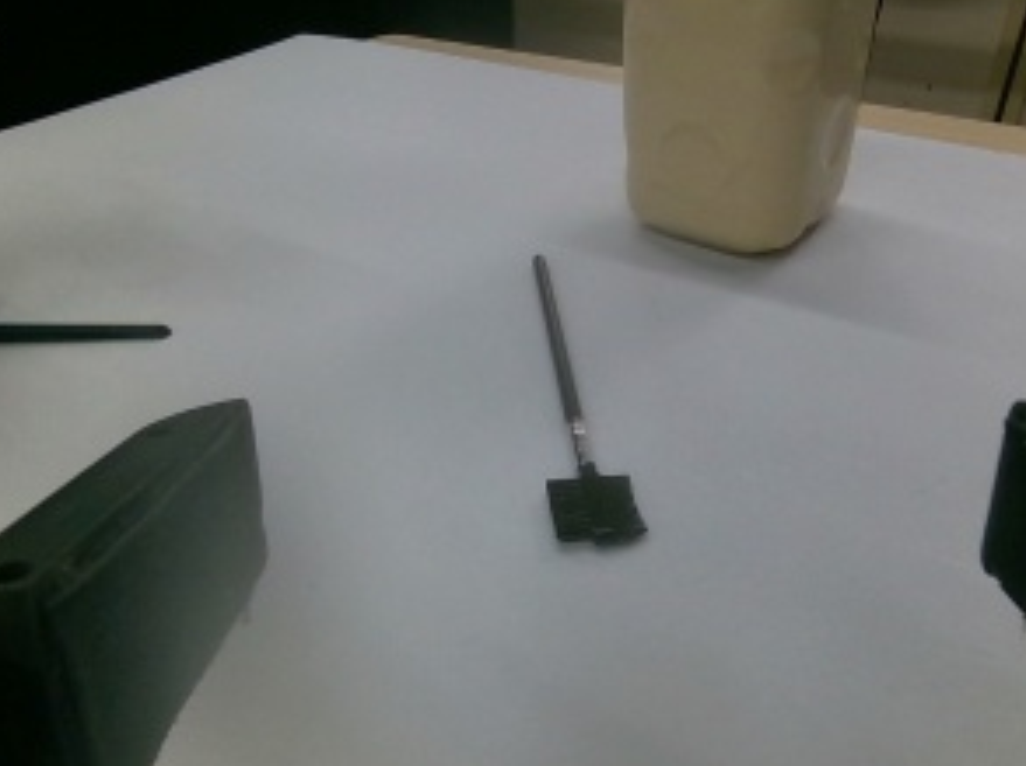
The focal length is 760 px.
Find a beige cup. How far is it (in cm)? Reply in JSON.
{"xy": [747, 26], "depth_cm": 26.7}
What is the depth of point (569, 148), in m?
0.434
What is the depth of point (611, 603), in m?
0.195
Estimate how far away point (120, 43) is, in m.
0.881
